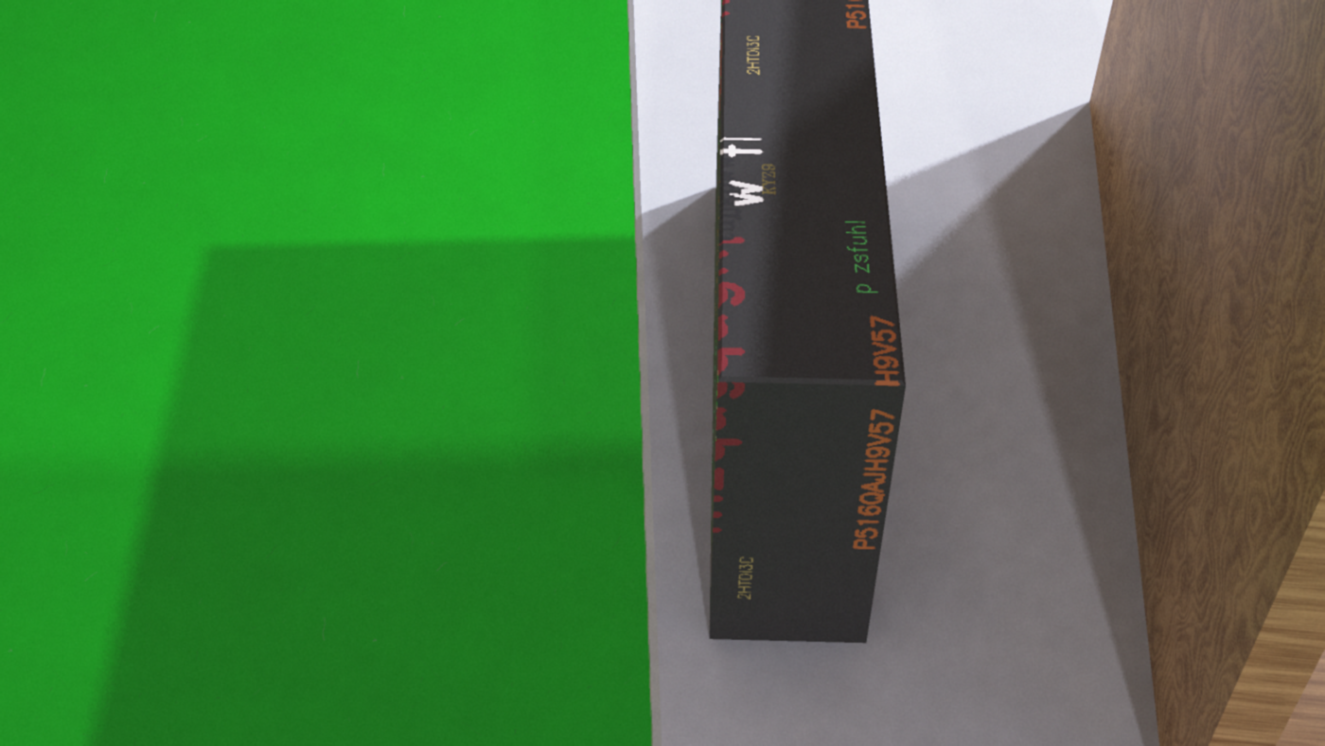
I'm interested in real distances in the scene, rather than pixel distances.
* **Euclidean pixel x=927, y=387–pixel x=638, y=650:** 72.5 centimeters
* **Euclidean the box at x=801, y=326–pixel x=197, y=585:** 93.7 centimeters
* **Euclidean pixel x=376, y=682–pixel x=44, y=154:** 68.7 centimeters
